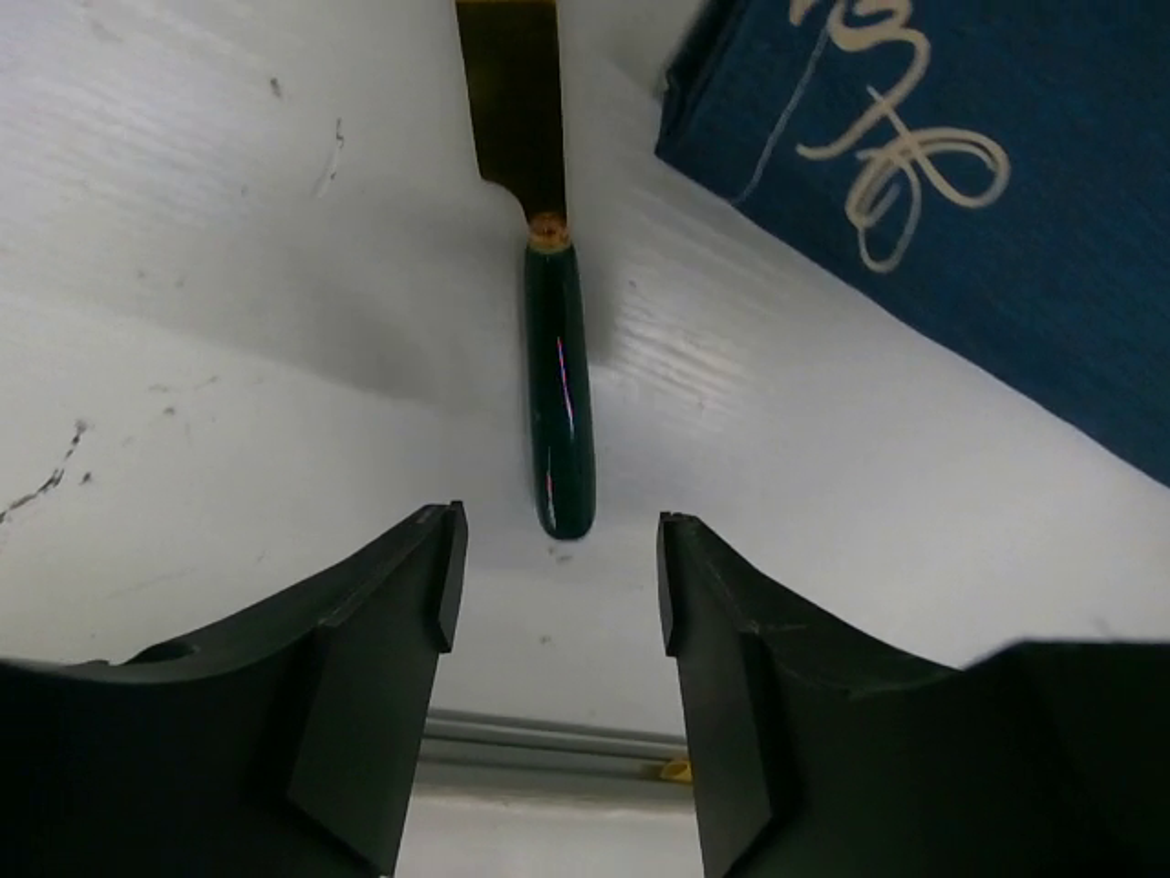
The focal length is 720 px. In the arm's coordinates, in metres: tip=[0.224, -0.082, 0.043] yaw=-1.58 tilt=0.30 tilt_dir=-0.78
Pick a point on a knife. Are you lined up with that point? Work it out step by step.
Knife: pixel (505, 35)
Spot straight below the gripper: (537, 453)
Gap right in the image ≈ -0.001 m
Gap up in the image ≈ 0.086 m
Image right, in the arm's axes = (cos(yaw), sin(yaw)) = (cos(-1.58), sin(-1.58)) = (-0.009, -1.000)
Image up, in the arm's axes = (-sin(yaw), cos(yaw)) = (1.000, -0.009)
Move = gap right * image right + gap up * image up = -0.001 * (-0.009, -1.000) + 0.086 * (1.000, -0.009) = (0.086, 0.000) m
Goal = tip + move = (0.224, -0.082) + (0.086, 0.000) = (0.310, -0.082) m
Length of the move = sqrt(0.086^2 + 0.000^2) = 0.086 m
Lined up (within 0.02 m)? 0.086 >= 0.02, so no
